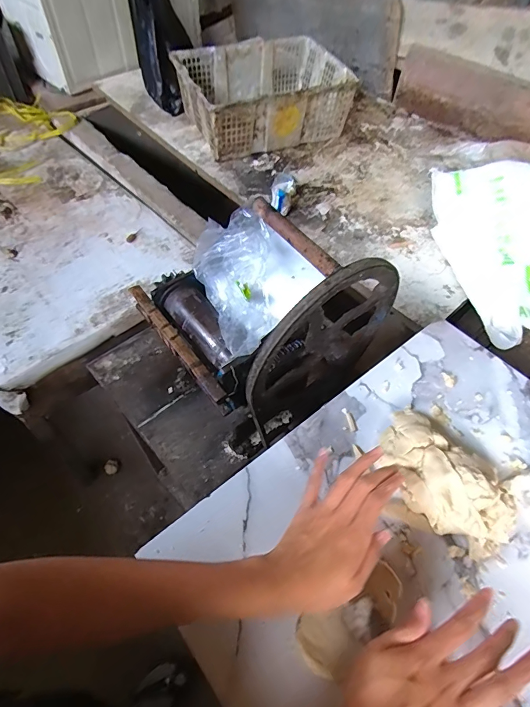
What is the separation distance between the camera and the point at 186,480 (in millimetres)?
657

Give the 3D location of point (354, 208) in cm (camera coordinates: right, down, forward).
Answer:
(24.0, -38.8, 106.9)

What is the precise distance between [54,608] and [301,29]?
1887mm

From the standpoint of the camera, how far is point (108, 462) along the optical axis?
1.23m

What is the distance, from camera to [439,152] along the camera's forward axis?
3.828ft

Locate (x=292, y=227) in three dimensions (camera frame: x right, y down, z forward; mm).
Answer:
(36, -165, 524)

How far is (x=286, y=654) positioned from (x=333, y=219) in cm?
93.6

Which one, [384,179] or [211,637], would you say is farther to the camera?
[384,179]

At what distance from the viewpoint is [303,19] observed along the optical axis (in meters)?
1.47

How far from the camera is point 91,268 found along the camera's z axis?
3.107ft

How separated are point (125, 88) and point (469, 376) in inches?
55.67

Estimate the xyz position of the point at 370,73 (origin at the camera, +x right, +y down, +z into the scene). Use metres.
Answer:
(0.379, -1.009, 1.436)

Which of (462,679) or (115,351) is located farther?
(115,351)

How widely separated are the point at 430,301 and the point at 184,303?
1.908 feet

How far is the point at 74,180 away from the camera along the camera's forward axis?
113.6 centimetres

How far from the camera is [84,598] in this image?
29.0 cm

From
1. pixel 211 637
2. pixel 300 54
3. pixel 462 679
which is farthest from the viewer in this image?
pixel 300 54

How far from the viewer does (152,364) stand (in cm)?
76.9

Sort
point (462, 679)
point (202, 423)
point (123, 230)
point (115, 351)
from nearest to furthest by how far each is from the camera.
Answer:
point (462, 679), point (202, 423), point (115, 351), point (123, 230)

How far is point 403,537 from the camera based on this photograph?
0.40 metres

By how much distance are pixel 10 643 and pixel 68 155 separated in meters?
1.30

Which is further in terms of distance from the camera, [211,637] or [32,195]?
[32,195]

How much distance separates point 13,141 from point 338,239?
1041mm
